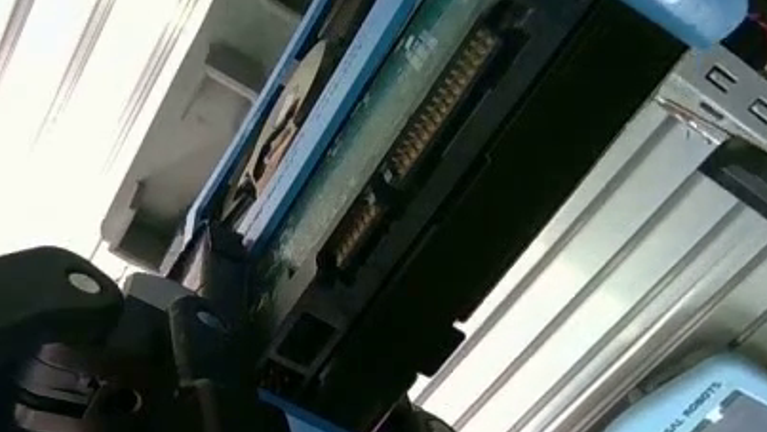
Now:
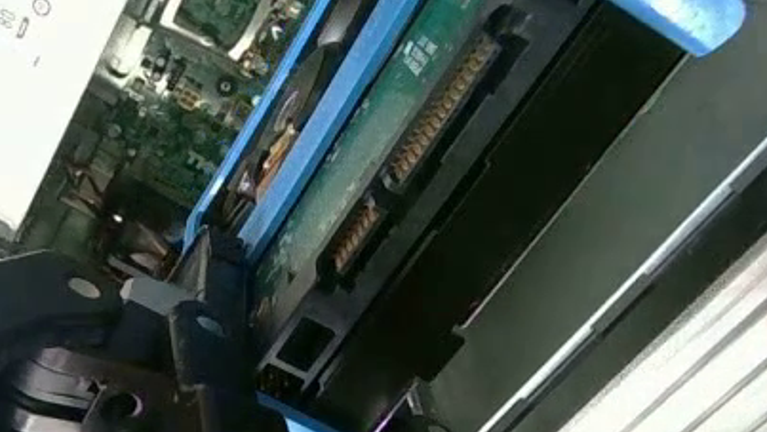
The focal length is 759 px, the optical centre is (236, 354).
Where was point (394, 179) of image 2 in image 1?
moved
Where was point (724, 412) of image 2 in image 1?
out of view
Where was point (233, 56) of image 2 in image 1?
out of view
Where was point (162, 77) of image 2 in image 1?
out of view
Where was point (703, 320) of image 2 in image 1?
out of view
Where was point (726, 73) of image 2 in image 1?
out of view
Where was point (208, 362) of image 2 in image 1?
on the gripper
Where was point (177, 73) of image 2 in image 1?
out of view
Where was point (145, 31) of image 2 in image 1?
out of view
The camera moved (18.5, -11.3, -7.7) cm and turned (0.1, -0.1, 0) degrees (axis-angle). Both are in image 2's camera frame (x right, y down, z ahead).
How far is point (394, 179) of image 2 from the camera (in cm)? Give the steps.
Match in image 1: it moved, so can't triangulate
Depth by eye ≈ 11.2 cm
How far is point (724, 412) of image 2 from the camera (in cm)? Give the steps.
Match in image 1: out of view, so can't triangulate
Depth by eye ≈ 56.0 cm
